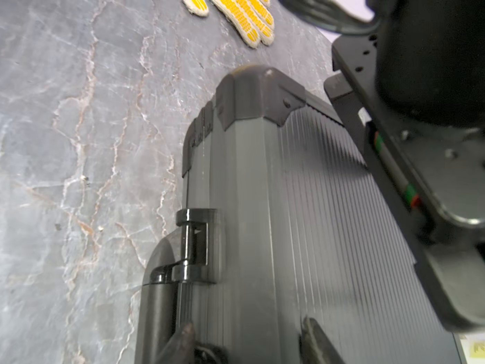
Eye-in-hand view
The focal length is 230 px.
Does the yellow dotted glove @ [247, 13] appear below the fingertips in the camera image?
no
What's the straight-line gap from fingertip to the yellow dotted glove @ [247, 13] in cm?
37.3 cm
